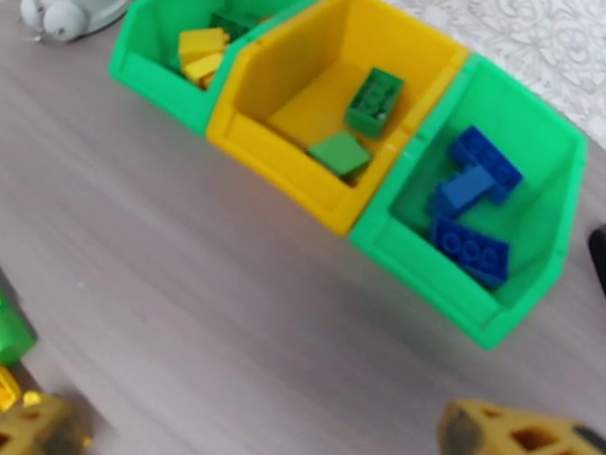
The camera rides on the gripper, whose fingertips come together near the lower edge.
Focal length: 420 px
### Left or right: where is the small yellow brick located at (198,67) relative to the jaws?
left

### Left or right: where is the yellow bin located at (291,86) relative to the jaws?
right

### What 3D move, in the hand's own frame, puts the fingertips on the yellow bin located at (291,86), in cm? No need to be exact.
2 centimetres right, 4 centimetres up, 28 centimetres forward

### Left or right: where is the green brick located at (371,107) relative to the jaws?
right

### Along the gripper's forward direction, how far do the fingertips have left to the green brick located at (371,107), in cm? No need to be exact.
26 centimetres

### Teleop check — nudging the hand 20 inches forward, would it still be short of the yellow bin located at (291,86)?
no

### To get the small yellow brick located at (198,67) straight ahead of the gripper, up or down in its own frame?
up

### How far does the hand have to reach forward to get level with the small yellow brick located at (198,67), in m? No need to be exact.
0.28 metres

